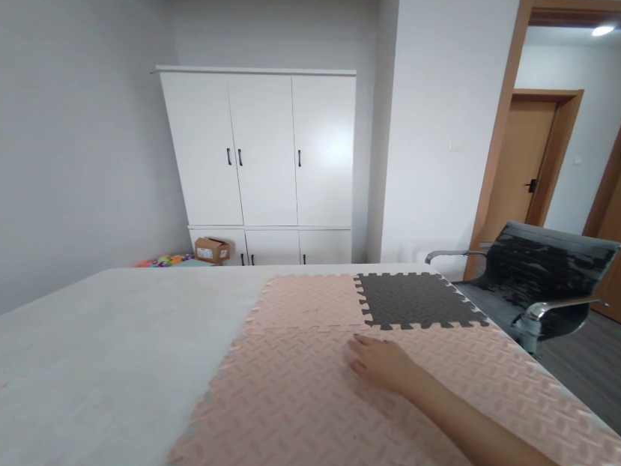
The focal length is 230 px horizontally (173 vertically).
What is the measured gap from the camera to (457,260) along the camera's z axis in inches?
61.79

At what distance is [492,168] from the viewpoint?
124.9 centimetres

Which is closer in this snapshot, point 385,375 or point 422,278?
point 385,375

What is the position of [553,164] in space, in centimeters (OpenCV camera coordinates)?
(321.7, -119.1, 256.3)

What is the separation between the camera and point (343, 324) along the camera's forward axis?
0.587 m

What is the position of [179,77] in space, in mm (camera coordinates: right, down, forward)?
(-695, -1100, 1244)

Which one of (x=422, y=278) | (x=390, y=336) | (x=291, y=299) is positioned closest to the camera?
(x=390, y=336)

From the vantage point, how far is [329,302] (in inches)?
26.63

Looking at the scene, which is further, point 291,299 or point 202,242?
point 202,242

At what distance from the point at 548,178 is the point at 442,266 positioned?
114.06 inches

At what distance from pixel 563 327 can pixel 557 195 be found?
3.297m

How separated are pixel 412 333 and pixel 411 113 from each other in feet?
4.318

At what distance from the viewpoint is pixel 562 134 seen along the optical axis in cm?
230.2

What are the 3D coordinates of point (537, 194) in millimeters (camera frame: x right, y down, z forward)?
(3256, -716, 2864)

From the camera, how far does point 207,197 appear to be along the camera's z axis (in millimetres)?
1648

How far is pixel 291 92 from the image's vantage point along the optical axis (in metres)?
1.225

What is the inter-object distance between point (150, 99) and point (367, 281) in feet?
5.300

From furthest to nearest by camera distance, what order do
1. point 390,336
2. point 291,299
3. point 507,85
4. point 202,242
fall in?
1. point 202,242
2. point 507,85
3. point 291,299
4. point 390,336

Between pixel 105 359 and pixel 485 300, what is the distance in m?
1.430

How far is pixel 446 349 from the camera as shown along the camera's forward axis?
0.480 m

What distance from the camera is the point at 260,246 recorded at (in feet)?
5.987

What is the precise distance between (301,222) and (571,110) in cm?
353.3

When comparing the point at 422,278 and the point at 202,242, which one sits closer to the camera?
the point at 422,278
